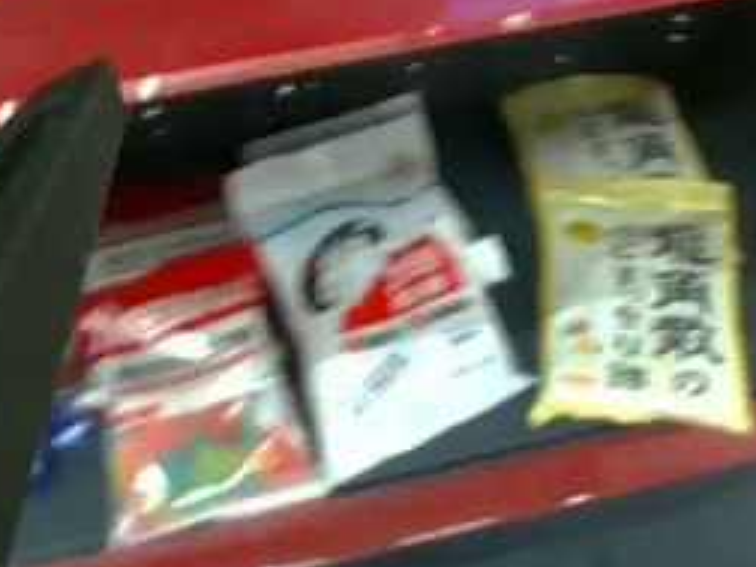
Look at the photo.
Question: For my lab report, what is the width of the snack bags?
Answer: About 12.7 cm.

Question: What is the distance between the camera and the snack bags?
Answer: About 66.6 cm.

